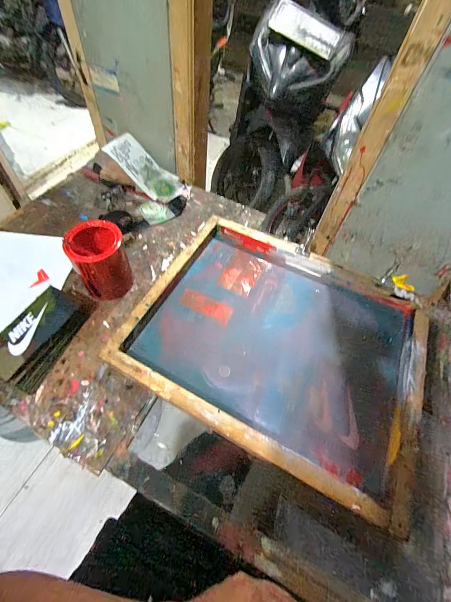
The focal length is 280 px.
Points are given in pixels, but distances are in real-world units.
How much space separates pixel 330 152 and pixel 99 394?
116.1 cm

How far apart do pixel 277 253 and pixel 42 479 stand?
1150mm

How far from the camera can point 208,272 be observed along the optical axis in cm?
69.6

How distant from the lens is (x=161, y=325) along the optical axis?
60.5cm

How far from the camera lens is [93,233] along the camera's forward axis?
548 mm

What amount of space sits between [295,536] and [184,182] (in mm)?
852

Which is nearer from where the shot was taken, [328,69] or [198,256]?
[198,256]

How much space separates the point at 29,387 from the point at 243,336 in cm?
41.6

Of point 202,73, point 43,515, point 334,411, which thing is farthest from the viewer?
point 43,515

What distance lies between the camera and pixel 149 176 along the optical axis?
2.668 feet

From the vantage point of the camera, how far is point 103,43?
2.232ft

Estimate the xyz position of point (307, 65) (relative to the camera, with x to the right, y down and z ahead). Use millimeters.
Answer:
(371, -1073, 1256)

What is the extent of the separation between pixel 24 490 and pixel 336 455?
1125mm

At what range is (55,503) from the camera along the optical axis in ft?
3.346

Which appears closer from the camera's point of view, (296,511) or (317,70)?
(296,511)

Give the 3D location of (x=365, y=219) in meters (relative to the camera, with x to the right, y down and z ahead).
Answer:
(0.352, -0.209, 0.723)

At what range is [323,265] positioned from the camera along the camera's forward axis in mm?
692

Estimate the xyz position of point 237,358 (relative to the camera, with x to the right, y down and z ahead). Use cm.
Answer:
(2.3, 11.4, 58.5)

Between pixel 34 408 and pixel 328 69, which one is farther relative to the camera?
pixel 328 69

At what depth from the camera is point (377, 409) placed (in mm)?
538

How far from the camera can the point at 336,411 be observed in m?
0.542

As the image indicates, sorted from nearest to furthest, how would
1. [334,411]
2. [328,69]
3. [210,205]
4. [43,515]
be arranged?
[334,411]
[210,205]
[43,515]
[328,69]

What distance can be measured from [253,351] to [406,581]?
386 millimetres
